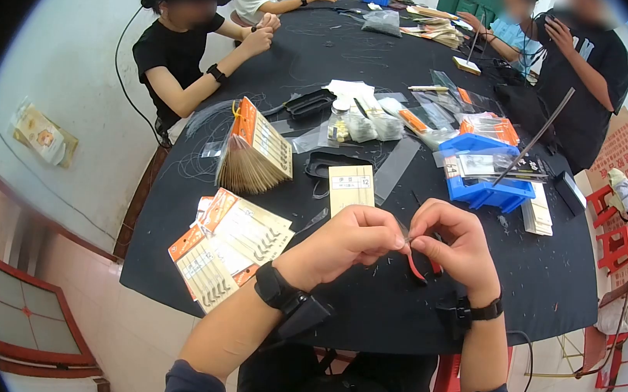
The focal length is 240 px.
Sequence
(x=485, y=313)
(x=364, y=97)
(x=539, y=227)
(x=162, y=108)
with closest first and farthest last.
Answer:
(x=485, y=313), (x=539, y=227), (x=364, y=97), (x=162, y=108)

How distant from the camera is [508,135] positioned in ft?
1.513

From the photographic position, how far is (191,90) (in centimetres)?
50.7

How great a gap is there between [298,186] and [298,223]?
67mm

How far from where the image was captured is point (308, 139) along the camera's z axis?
17.68 inches

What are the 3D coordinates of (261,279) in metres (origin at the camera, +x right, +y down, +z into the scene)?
(-0.058, 0.090, 0.243)

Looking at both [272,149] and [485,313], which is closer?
[485,313]

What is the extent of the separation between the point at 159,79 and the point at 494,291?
80.5 centimetres

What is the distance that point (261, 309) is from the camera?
0.240m

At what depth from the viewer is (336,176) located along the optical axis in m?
0.373

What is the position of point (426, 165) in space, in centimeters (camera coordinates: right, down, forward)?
(21.4, -6.3, 41.8)

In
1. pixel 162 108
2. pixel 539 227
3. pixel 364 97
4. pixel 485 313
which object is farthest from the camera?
pixel 162 108

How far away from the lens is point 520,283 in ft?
0.964

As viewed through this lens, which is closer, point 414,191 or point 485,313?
point 485,313

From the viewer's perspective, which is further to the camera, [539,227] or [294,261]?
[539,227]

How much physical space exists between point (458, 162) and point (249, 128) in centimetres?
35.4

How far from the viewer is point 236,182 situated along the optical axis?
0.369m

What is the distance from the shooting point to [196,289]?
0.309 metres

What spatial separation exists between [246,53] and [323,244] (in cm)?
52.3

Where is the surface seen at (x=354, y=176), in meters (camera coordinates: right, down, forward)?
(0.063, -0.032, 0.372)

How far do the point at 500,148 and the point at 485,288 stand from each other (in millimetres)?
301

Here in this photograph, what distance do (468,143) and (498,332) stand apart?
1.086 feet

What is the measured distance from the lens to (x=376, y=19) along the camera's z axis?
752mm
